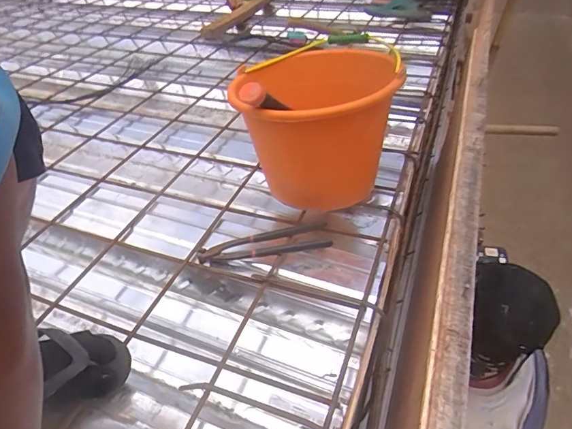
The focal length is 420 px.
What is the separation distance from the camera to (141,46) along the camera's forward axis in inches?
61.23

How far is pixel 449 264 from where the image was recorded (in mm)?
591

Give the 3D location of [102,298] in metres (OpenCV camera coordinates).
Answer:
(-0.314, 0.144, 0.691)

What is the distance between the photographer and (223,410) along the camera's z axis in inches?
22.29

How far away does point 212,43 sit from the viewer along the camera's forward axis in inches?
58.39

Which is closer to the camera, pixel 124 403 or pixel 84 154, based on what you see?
pixel 124 403

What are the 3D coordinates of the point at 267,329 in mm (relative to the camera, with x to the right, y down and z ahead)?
(-30, 185, 665)

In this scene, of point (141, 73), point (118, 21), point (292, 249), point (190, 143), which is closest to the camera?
point (292, 249)

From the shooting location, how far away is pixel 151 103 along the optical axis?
4.268 feet

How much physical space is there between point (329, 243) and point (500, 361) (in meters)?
0.59

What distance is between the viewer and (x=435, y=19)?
5.171 ft

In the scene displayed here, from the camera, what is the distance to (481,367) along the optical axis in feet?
3.22

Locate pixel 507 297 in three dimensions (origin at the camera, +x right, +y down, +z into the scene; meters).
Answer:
(0.458, 0.172, 0.896)

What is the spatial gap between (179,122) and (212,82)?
26.8 cm

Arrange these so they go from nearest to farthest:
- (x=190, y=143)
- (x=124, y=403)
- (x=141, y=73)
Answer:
(x=124, y=403) → (x=190, y=143) → (x=141, y=73)

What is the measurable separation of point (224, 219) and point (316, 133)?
27.1 cm

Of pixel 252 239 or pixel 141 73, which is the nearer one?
pixel 252 239

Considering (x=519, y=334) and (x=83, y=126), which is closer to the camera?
(x=519, y=334)

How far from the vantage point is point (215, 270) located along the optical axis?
68.6 cm

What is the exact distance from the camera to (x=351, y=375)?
0.62 metres

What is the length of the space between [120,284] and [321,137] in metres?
0.45

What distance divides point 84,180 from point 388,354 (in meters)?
0.70

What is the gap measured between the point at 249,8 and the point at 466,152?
131.6 cm
